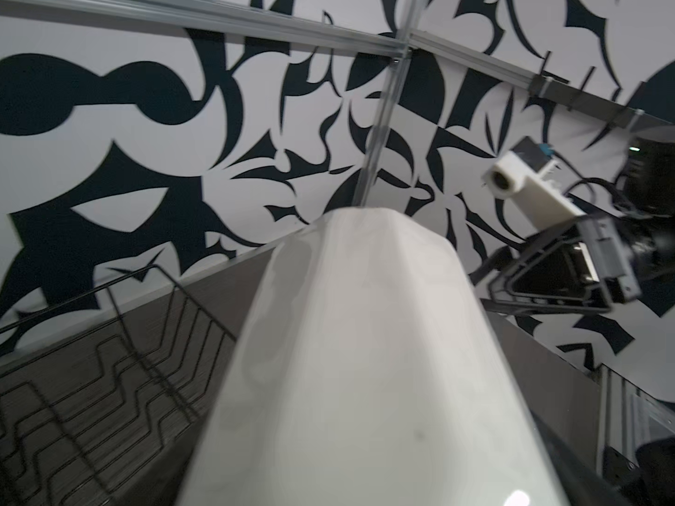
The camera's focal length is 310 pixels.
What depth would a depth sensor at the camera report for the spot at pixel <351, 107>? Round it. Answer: 75 centimetres
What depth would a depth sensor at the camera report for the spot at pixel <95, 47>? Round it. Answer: 37 centimetres
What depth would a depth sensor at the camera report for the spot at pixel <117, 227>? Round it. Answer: 50 centimetres
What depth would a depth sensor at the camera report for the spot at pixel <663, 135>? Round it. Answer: 22 centimetres
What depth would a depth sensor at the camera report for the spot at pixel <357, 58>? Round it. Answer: 68 centimetres
